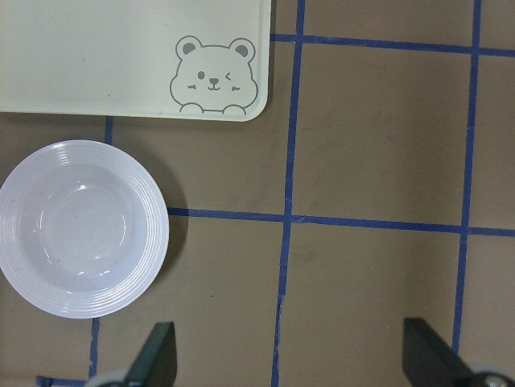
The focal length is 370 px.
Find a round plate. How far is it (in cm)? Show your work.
Pixel: (84, 214)
Edges: (84, 140), (84, 318)
Size in the image = 318 - 140 = 178 px
Actual size: about 22.5 cm
Distance from the camera = focal length * actual size / size in the image = 370 * 22.5 / 178 = 46.8 cm
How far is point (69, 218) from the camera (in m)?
0.493
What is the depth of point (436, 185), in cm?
50.3
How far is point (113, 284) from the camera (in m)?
0.483
